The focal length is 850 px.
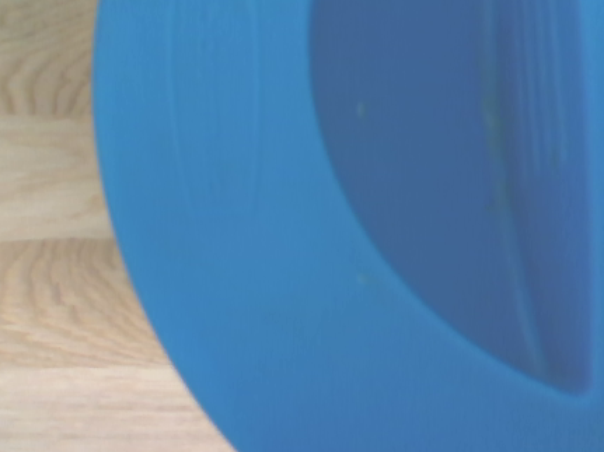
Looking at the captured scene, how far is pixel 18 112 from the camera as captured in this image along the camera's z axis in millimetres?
340

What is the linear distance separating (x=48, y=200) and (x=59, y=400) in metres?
0.079

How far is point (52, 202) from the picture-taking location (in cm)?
33.7

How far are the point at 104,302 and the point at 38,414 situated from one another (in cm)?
5.0

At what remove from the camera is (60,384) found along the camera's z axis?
0.329 meters

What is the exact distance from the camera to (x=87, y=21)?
0.345m

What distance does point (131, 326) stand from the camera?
33.2 centimetres

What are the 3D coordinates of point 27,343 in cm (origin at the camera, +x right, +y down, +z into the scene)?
(-10.8, 4.6, 33.0)

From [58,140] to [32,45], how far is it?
0.135 ft

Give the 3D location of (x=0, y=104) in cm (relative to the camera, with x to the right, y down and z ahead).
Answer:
(-12.2, -4.9, 34.1)

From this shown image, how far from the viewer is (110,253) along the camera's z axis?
1.098 ft

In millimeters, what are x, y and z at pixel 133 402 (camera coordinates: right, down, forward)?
(-66, 69, 328)

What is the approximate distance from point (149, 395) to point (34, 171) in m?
0.101

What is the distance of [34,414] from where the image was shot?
32.7 cm

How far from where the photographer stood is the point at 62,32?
1.130ft

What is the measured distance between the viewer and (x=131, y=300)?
0.333m
